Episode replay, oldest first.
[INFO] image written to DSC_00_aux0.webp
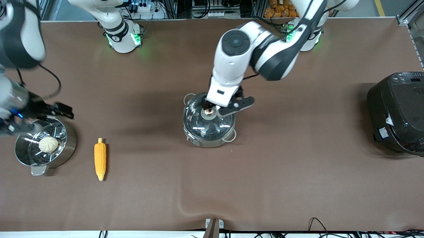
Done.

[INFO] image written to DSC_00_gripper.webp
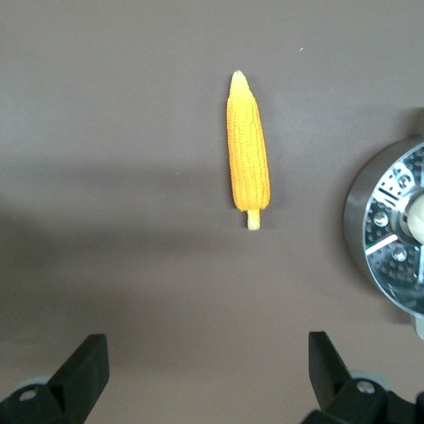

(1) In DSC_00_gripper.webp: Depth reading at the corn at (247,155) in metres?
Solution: 0.436m
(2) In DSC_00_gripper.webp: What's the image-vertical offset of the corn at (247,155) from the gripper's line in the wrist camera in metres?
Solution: Up 0.102m
